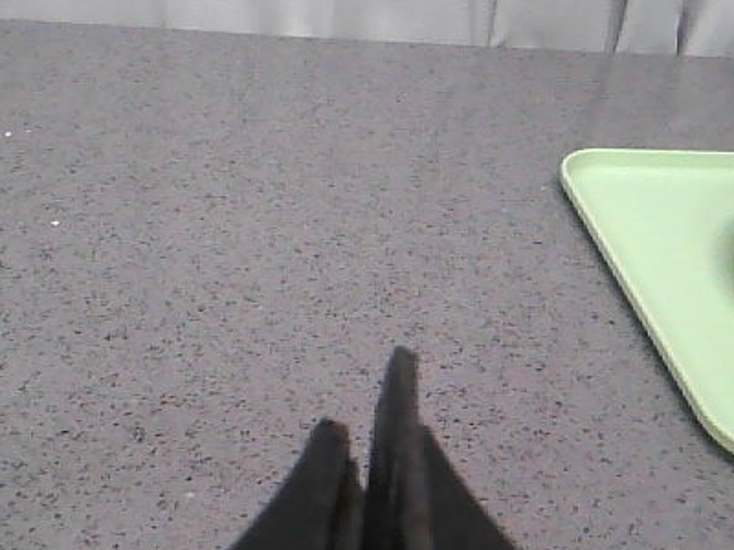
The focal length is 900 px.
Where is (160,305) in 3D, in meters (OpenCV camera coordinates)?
(-0.096, 0.014, 0.423)

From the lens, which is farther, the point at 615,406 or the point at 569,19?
the point at 569,19

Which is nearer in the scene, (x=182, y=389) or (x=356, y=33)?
(x=182, y=389)

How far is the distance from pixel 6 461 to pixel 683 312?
31.8 cm

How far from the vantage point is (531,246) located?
1.615 feet

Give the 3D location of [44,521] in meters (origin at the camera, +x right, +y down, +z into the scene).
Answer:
(-0.113, 0.087, 0.319)

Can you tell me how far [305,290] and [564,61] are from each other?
0.384 metres

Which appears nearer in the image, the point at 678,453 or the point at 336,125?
the point at 678,453

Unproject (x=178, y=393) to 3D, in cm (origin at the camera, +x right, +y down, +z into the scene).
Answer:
(-7.8, 4.9, 37.6)

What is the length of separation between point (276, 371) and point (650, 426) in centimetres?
16.3

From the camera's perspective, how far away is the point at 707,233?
51.4 cm

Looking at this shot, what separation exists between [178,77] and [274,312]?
0.881 ft

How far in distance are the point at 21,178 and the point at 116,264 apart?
0.328 feet

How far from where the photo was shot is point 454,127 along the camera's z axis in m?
0.607

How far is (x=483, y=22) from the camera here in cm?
72.7

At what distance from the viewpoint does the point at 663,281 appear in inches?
18.58

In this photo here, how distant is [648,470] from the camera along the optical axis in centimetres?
36.4

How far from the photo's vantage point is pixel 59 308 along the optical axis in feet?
1.357

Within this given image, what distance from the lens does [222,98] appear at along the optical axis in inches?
24.04

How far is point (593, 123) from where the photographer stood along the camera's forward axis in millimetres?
632

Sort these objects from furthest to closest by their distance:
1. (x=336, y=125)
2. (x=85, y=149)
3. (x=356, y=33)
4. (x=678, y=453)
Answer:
1. (x=356, y=33)
2. (x=336, y=125)
3. (x=85, y=149)
4. (x=678, y=453)

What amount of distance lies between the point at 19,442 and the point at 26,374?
1.51 inches

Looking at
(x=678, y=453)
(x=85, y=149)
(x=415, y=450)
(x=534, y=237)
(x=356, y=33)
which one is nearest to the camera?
(x=415, y=450)
